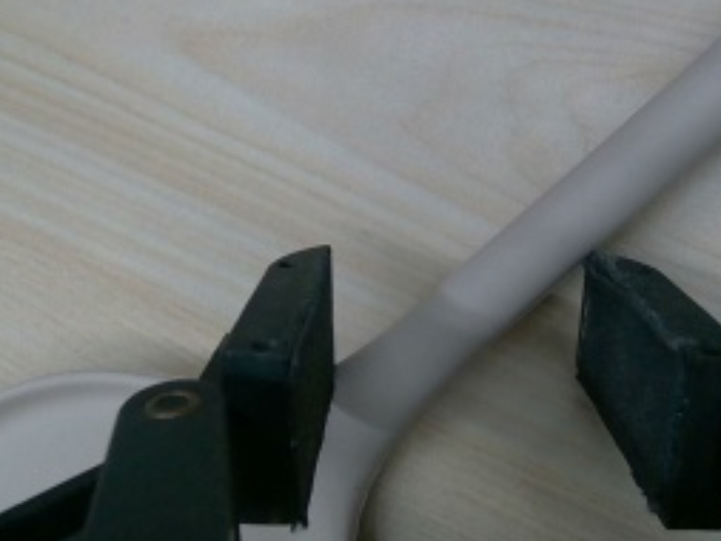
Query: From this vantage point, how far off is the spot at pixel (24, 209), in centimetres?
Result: 14.8 cm.
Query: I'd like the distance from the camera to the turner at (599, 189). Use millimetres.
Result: 93 mm.
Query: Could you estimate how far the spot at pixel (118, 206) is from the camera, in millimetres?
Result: 142 mm.
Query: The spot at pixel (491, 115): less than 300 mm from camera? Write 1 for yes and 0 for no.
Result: 1
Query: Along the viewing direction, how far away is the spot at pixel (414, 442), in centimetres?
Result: 11.4 cm.
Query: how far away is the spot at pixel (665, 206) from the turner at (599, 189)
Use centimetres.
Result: 2.9 cm.
